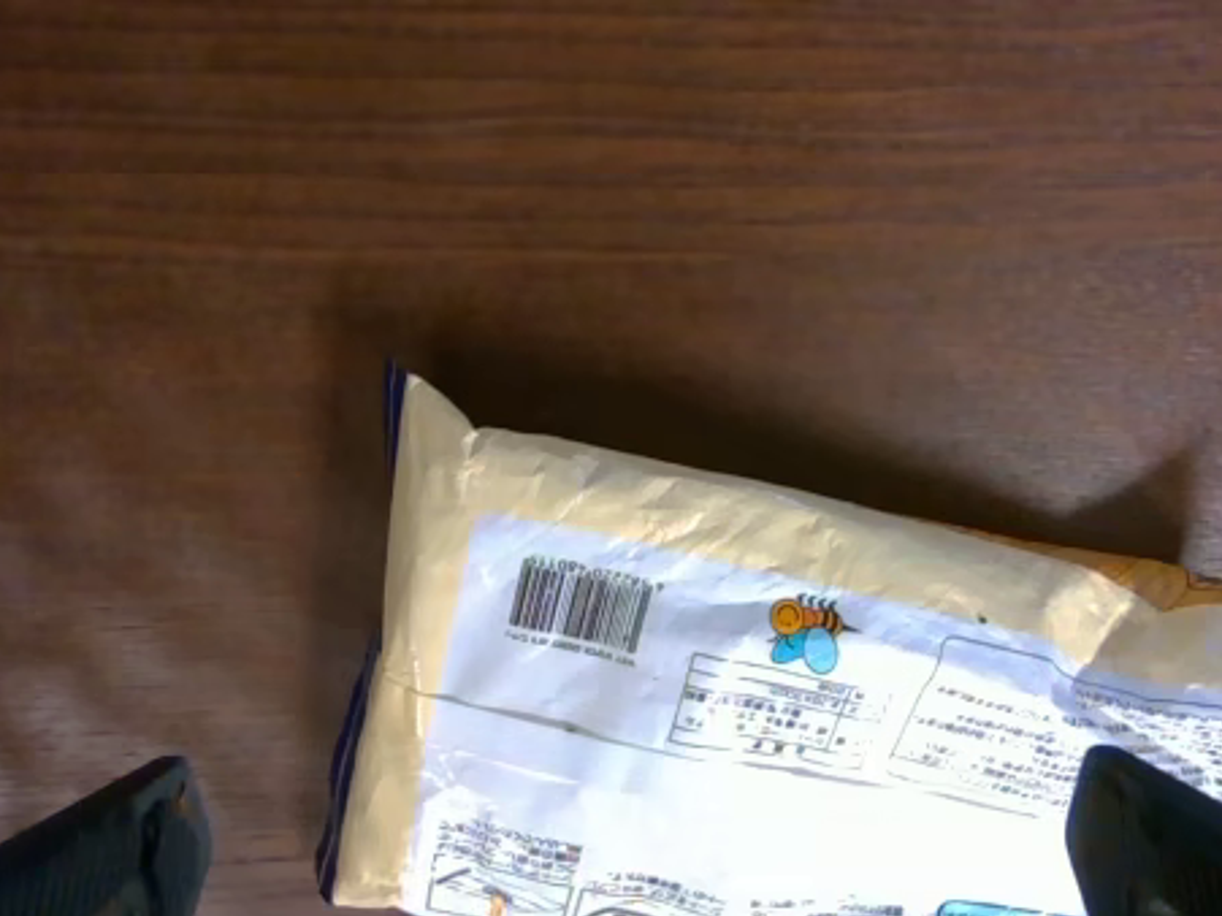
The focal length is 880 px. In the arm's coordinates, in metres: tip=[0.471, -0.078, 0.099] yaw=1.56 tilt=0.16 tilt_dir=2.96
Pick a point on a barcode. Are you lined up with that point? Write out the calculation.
Barcode: at (583, 605)
Where the gripper would land: (630, 559)
Error right in the image ≈ -0.009 m
Error up in the image ≈ -0.009 m
Image right, in the arm's axes = (cos(yaw), sin(yaw)) = (cos(1.56), sin(1.56)) = (0.011, 1.000)
Image up, in the arm's axes = (-sin(yaw), cos(yaw)) = (-1.000, 0.011)
Move = error right · image right + error up · image up = -0.009 · (0.011, 1.000) + (-0.009) · (-1.000, 0.011) = (0.009, -0.009) m
Goal = tip + move = (0.471, -0.078) + (0.009, -0.009) = (0.480, -0.087) m
Length of the move = √(0.009² + (-0.009)²) = 0.013 m
Lined up (within 0.02 m)? 0.013 < 0.02, so yes
